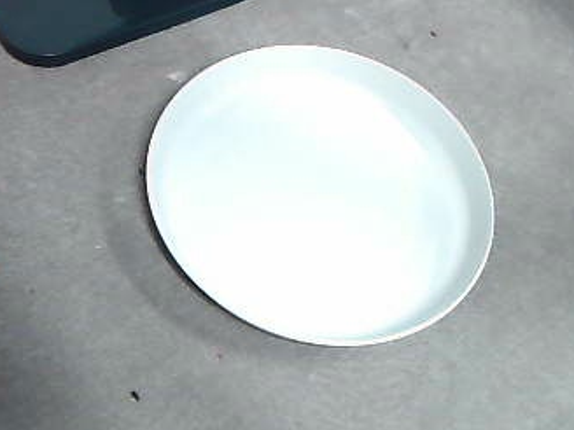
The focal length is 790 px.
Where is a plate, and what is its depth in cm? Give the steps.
Position in the image: (321, 201)
Endpoints: (162, 117), (478, 275)
Apparent size = √((478 − 162)² + (275 − 117)²) = 353 px
Actual size ≈ 18.6 cm
Depth = focal length × actual size ÷ apparent size = 790 × 18.6 ÷ 353 = 41.6 cm
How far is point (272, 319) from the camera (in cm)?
38.7
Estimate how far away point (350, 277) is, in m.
0.408
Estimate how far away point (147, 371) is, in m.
0.367
